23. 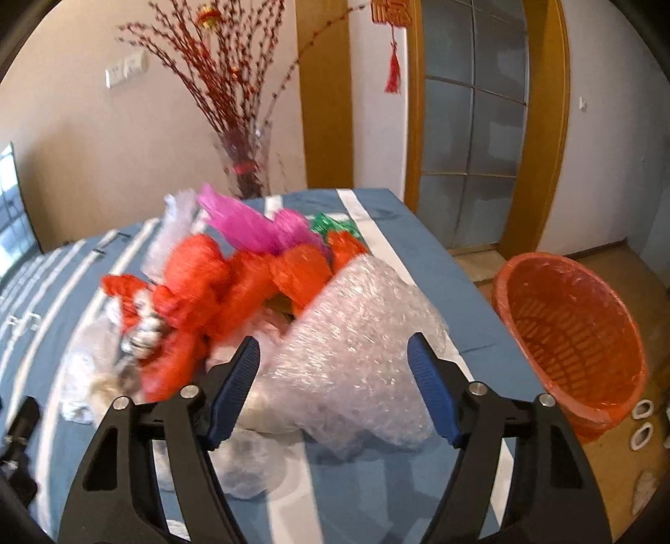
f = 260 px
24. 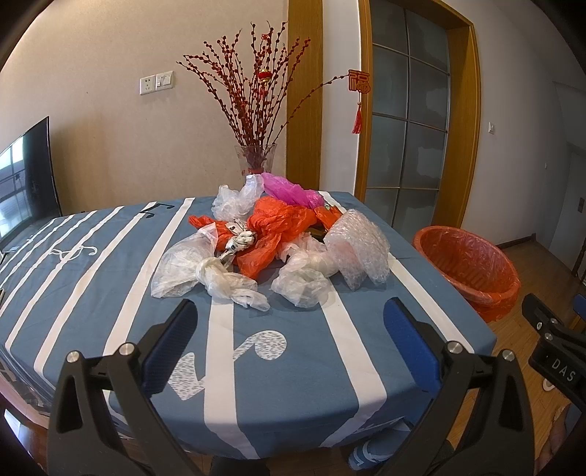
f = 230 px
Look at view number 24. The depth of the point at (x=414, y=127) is 1.290 m.
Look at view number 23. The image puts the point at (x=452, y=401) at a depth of 0.068 m.
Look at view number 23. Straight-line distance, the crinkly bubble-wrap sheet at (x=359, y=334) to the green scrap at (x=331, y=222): 0.212 m.
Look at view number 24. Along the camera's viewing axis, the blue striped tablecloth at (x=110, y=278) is 0.274 m out.
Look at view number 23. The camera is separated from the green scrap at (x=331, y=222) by 0.327 m.
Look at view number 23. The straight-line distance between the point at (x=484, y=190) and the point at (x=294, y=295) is 1.565 m.
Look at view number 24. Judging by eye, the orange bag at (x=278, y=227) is 0.310 m from the camera.
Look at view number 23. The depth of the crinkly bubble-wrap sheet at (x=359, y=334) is 0.140 m.
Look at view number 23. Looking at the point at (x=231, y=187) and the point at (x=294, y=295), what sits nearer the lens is the point at (x=294, y=295).
